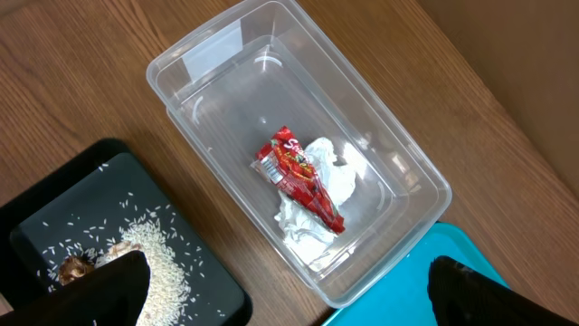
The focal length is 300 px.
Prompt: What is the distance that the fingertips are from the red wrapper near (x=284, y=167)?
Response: 9.6 inches

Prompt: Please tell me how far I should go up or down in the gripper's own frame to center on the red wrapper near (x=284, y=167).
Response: down 3.1 inches

